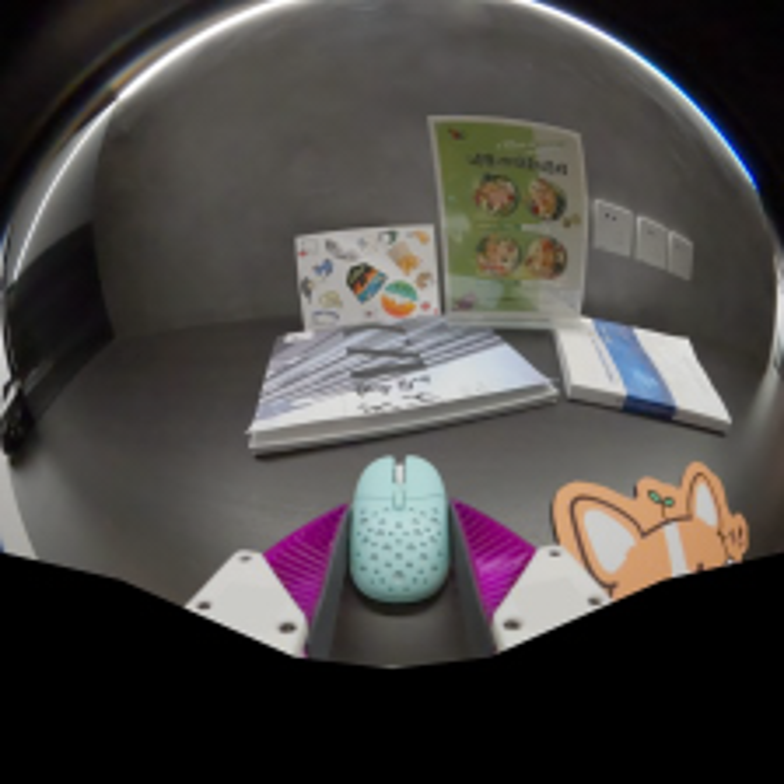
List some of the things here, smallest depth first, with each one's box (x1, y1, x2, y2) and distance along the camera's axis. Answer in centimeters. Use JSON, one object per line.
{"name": "gray white book", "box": [248, 318, 556, 455], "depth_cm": 31.4}
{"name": "green menu sign", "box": [430, 116, 588, 326], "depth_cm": 31.5}
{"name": "white wall socket", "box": [595, 200, 634, 256], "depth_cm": 35.8}

